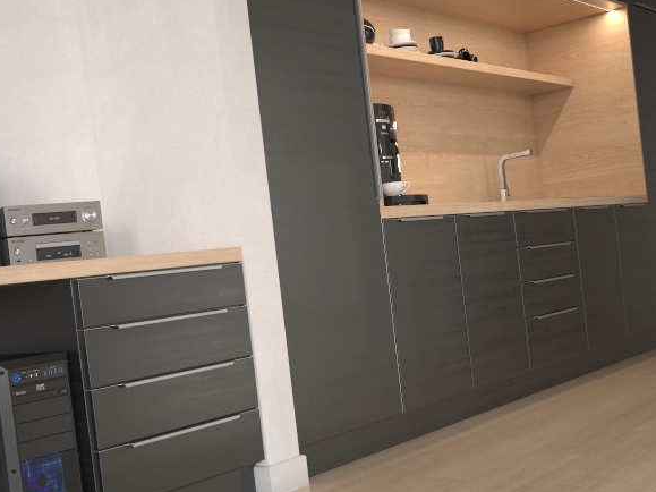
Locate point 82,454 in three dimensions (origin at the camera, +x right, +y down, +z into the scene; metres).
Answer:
(-0.62, 0.52, 2.48)

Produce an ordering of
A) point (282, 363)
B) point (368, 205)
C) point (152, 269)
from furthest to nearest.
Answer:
point (368, 205)
point (282, 363)
point (152, 269)

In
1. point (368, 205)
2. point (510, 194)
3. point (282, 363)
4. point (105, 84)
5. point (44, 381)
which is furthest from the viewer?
point (510, 194)

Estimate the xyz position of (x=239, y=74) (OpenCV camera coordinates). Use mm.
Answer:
(-266, -512, 3030)

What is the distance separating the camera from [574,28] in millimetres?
5846

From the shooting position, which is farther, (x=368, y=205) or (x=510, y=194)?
(x=510, y=194)

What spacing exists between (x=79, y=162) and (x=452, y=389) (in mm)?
1623

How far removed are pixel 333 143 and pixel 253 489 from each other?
1171 mm

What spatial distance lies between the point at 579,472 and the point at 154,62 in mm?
1760

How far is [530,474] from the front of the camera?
9.52 feet

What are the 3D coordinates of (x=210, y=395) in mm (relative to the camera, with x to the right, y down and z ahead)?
(-331, 418, 2788)

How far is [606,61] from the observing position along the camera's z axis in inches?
226

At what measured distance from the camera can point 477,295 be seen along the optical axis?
13.3 ft

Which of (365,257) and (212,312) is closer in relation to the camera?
(212,312)

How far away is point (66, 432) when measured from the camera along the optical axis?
242 cm

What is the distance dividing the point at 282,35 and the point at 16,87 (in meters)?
0.85

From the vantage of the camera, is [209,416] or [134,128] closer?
[209,416]

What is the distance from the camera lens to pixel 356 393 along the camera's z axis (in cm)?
334

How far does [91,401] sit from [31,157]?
993mm

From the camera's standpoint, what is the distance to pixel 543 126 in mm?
5981

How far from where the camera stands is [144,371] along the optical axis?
2.60 m

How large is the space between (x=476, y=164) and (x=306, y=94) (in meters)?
2.27

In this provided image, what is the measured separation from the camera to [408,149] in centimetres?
487
